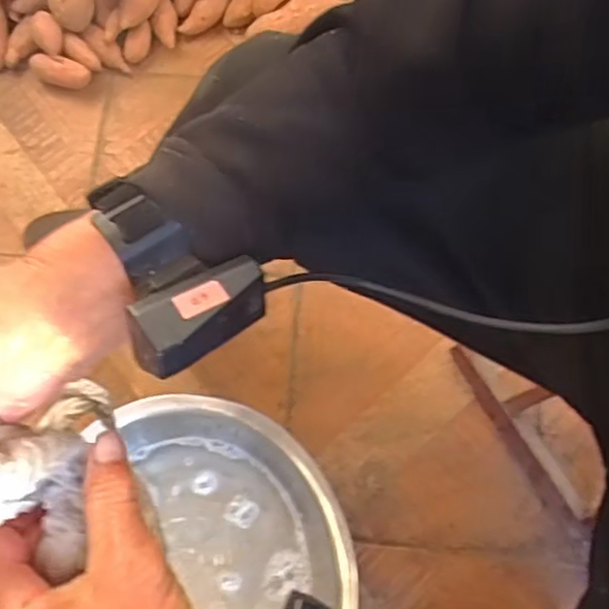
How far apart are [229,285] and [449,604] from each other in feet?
2.107

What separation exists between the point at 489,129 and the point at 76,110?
0.783 m

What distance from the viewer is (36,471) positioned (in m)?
0.308

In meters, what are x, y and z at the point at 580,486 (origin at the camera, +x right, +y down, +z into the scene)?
(0.317, 0.201, 0.875)

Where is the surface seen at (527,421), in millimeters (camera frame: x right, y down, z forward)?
(255, 126, 851)

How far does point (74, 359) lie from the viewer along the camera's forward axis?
1.056 ft

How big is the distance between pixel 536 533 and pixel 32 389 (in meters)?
0.695

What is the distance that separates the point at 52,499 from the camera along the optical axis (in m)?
0.349

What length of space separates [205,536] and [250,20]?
2.311 feet

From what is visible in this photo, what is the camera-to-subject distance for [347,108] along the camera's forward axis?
319 mm

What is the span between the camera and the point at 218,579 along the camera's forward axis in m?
0.796

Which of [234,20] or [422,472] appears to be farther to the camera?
[234,20]

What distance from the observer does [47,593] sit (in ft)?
1.048

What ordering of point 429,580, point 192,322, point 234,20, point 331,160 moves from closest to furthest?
1. point 192,322
2. point 331,160
3. point 429,580
4. point 234,20

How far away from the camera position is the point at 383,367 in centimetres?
88.5

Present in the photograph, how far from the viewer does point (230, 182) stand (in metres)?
0.324

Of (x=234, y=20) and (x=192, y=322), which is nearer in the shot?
(x=192, y=322)

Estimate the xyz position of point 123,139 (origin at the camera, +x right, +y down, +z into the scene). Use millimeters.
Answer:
(-270, -245, 934)

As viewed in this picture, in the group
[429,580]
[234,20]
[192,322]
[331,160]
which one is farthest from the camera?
[234,20]

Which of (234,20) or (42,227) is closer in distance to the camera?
(42,227)

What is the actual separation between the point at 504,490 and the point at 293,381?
0.275m

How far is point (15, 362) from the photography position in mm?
303

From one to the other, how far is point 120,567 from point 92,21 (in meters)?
0.873
